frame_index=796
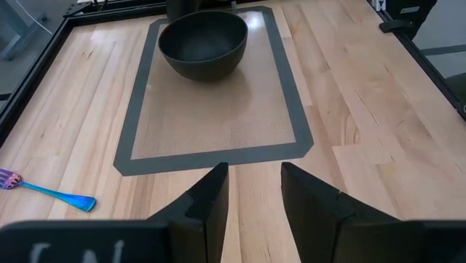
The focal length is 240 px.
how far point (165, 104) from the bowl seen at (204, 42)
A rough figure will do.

About 0.15m

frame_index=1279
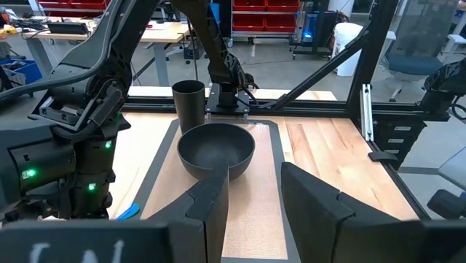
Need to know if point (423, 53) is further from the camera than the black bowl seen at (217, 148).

Yes

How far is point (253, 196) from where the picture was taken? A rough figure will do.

About 0.45m

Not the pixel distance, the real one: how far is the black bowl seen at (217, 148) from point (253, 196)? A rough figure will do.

About 0.14m

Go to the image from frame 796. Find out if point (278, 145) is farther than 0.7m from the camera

No

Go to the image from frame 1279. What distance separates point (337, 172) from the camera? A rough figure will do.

About 0.50m

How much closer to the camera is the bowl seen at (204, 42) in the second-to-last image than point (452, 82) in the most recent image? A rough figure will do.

0.15m

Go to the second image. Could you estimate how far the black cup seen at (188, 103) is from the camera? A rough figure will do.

About 0.53m

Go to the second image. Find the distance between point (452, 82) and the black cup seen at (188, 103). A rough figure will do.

About 0.68m

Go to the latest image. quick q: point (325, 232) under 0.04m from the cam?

No

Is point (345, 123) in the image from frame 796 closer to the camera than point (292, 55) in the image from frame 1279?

Yes

